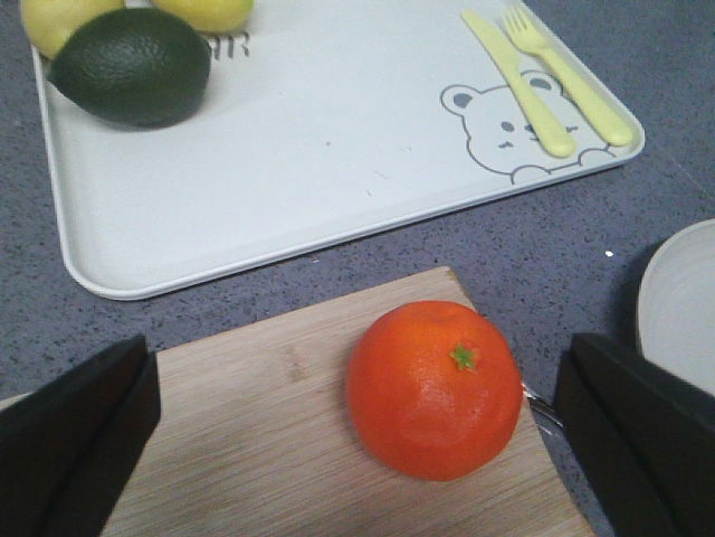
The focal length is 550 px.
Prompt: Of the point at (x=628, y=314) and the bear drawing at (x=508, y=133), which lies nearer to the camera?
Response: The point at (x=628, y=314).

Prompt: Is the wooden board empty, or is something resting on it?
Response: Something is resting on it

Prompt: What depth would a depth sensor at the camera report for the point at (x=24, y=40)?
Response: About 15.0 inches.

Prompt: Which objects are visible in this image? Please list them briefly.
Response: Round orange-red item, wooden board, white tray, dark green item, yellow items, yellow knife and fork, white dish

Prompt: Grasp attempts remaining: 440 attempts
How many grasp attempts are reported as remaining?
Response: 440 attempts

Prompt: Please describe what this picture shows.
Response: A round orange-red item with a small green stem mark lies on a wooden board between two dark gripper fingers, near a white tray holding produce-like items and pale yellow cutlery on a dark speckled surface.

